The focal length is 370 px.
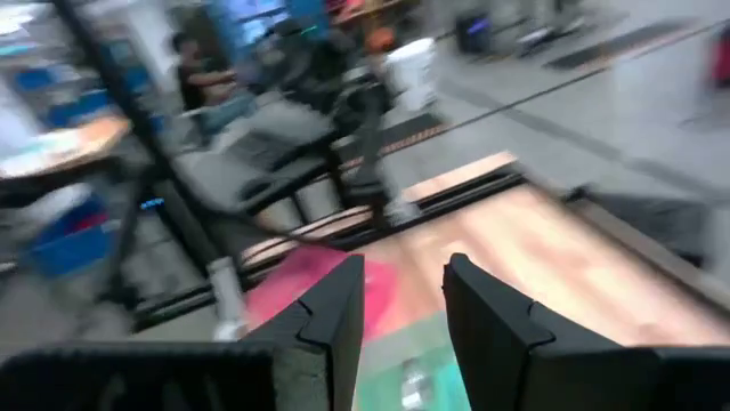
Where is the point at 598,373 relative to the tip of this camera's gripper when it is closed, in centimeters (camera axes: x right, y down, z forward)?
(1.7, 0.2, -6.4)

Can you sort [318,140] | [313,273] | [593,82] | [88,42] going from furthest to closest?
[593,82] > [318,140] > [313,273] > [88,42]

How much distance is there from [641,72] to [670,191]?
5.611 feet

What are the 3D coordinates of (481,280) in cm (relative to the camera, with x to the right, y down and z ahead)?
(2.6, 1.7, 8.5)

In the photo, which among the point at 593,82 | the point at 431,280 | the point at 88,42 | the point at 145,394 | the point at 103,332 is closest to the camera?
the point at 145,394

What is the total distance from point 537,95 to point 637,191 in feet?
5.335

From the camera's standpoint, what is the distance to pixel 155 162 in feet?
2.192

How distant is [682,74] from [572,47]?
1.369m

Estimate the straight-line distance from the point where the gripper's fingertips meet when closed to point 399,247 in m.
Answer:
0.747

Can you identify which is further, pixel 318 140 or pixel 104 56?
pixel 318 140

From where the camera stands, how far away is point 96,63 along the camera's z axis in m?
0.574

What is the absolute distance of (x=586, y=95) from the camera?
3013 mm

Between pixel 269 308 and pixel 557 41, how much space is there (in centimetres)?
470.5

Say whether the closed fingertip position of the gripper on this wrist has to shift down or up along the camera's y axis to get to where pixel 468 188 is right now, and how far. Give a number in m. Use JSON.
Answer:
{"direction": "up", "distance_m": 0.066}

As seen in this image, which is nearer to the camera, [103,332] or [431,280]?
[431,280]

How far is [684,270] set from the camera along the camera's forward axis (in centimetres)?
57.5

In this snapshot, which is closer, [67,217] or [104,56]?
[104,56]

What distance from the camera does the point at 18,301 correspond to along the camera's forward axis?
2.720m

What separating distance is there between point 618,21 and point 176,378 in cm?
541.8

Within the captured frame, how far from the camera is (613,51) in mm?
3536

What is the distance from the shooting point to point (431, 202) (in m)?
0.939

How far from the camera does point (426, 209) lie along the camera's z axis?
0.923 metres

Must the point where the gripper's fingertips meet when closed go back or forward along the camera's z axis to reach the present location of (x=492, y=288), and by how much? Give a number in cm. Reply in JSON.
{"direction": "back", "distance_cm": 2.8}

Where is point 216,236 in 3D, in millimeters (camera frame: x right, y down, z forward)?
(-322, 62, 773)

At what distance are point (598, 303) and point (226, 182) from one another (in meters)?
1.132

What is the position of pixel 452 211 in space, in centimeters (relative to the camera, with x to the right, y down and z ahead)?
(20.0, 1.1, 90.3)

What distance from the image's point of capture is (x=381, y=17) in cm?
436.4
